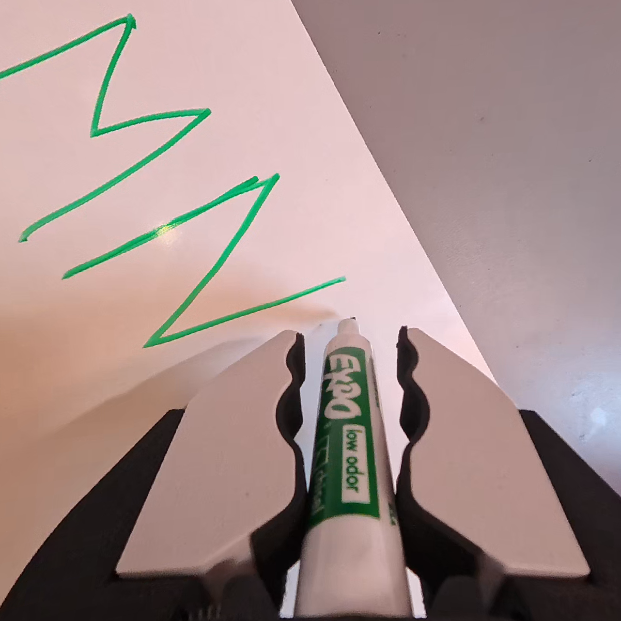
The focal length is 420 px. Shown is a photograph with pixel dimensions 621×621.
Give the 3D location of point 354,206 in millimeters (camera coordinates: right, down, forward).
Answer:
(19, -40, 173)

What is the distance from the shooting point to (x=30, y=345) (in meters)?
0.164

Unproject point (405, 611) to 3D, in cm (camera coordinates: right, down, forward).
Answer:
(1.4, 4.4, 5.4)

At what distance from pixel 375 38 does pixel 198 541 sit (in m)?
0.186

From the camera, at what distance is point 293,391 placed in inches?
3.95

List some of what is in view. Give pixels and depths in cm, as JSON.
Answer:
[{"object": "green marker", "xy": [348, 456], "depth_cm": 7.9}]

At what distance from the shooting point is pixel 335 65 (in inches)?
6.90

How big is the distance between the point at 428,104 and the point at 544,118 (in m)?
0.052

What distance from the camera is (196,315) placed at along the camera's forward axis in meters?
0.168

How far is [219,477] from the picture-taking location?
0.076m

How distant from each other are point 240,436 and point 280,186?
0.113 meters

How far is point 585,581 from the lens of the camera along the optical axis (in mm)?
52

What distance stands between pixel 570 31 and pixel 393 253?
0.121m

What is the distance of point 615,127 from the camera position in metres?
0.181

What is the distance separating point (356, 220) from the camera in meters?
0.173

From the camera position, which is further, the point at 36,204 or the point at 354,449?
the point at 36,204
